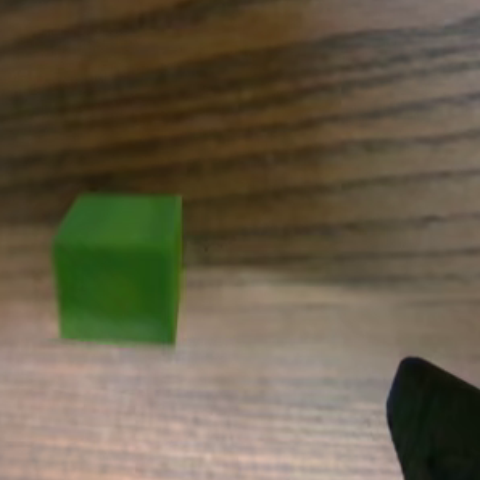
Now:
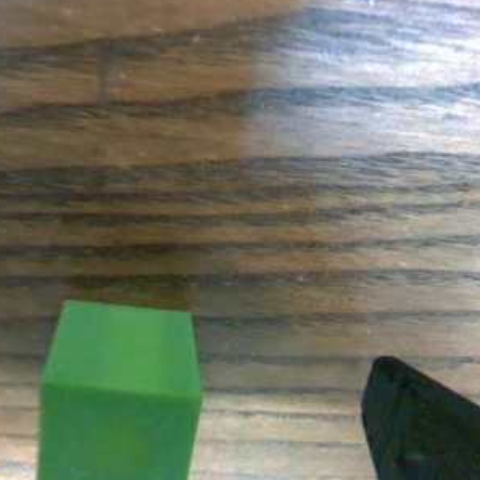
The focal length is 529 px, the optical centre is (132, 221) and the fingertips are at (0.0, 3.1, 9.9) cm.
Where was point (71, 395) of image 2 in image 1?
[78, 255]
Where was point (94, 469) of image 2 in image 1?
[102, 312]
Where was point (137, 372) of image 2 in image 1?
[128, 236]
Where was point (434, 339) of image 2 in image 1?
[397, 202]
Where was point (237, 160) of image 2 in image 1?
[199, 60]
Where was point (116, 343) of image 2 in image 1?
[113, 220]
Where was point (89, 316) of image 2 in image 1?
[94, 204]
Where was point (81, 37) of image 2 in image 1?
out of view
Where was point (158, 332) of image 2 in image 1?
[149, 210]
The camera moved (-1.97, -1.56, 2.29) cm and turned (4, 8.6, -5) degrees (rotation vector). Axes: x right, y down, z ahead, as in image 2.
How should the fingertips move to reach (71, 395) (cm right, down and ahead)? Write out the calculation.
Same point in image 1: (78, 255)
Lens distortion: small
Corrected for the turn = (78, 255) rotated by (-4, -8.6, 5) degrees = (-9, 285)
Parallax in y = 285 - 395 = -110 px
Pixels from centre = 285 - 221 = 64 px
Depth = (focal length · move down - pixels from centre · move ahead) / parallax = (529 · (-1.56) - 64 · 2.29) / (-110) = (-825.24 - 146.56) / (-110) = -971.8 / (-110) = 8.8 cm
Right of the camera = (x - centre x) · depth / focal length = (71 - 132) · 8.8 / 529 = -1.0 cm
Down from the camera = (y - centre y) · depth / focal length = (395 - 221) · 8.8 / 529 = 2.9 cm
Offset = (right, down, depth) - fingertips = (-1.0, 2.9, 8.8) - (0.0, 3.1, 9.9) = (-1.0, -0.2, -1.1) cm
Would closing now pinch that exact spot? yes
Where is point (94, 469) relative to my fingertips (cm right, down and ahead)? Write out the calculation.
Same point in image 1: (102, 312)
Lens distortion: small
Corrected for the turn = (102, 312) rotated by (-4, -8.6, 5) degrees = (10, 346)
Parallax in y = 346 - 469 = -123 px
Pixels from centre = 346 - 221 = 125 px
Depth = (focal length · move down - pixels from centre · move ahead) / parallax = (529 · (-1.56) - 125 · 2.29) / (-123) = (-825.24 - 286.25) / (-123) = -1111.49 / (-123) = 9.0 cm
Right of the camera = (x - centre x) · depth / focal length = (94 - 132) · 9.0 / 529 = -0.6 cm
Down from the camera = (y - centre y) · depth / focal length = (469 - 221) · 9.0 / 529 = 4.2 cm
Offset = (right, down, depth) - fingertips = (-0.6, 4.2, 9.0) - (0.0, 3.1, 9.9) = (-0.6, 1.1, -0.9) cm
Would closing now pinch that exact spot? yes
